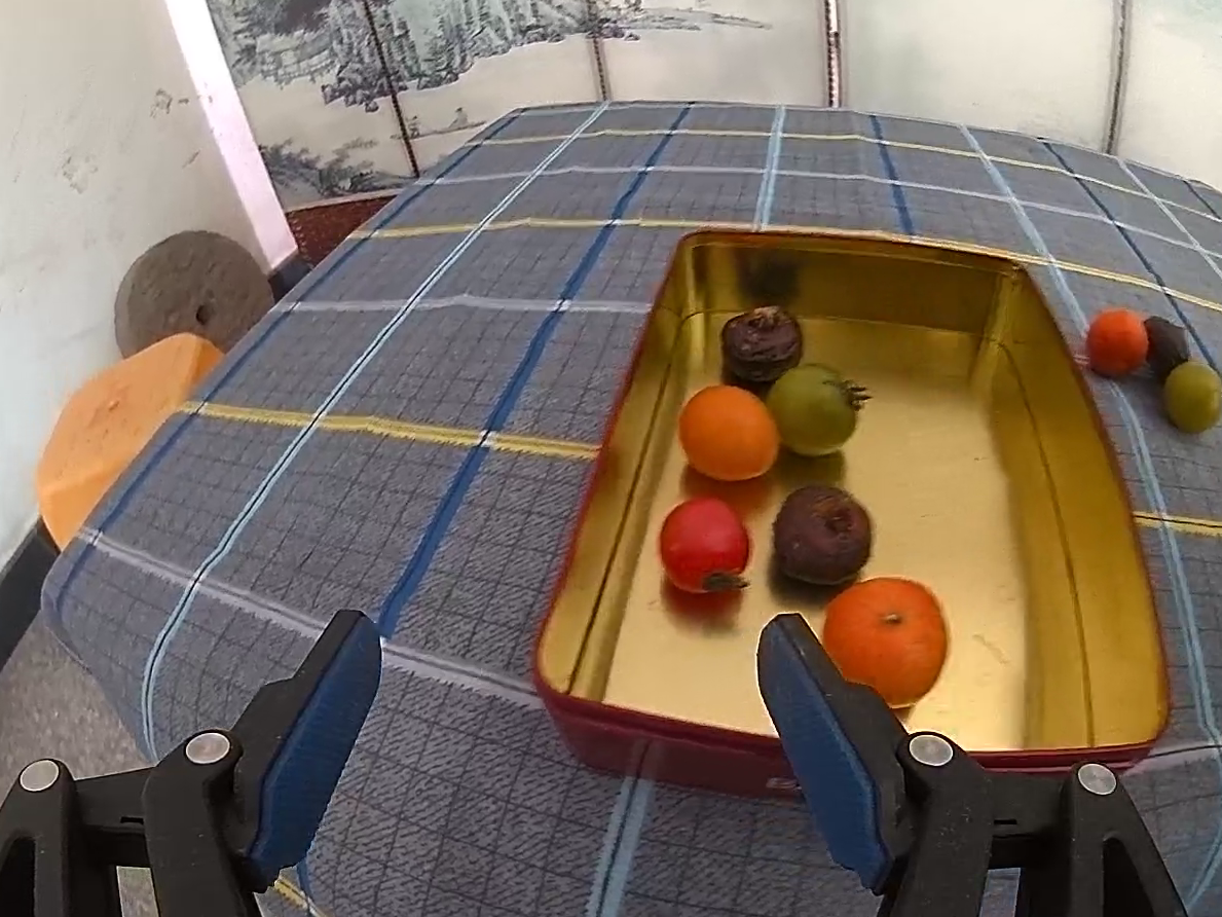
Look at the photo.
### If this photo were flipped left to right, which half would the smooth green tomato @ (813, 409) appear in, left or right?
Left

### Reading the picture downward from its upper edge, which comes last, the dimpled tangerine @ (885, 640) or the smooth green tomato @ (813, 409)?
The dimpled tangerine

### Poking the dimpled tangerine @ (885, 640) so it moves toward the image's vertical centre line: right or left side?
Right

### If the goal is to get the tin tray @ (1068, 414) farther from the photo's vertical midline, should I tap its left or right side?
Left

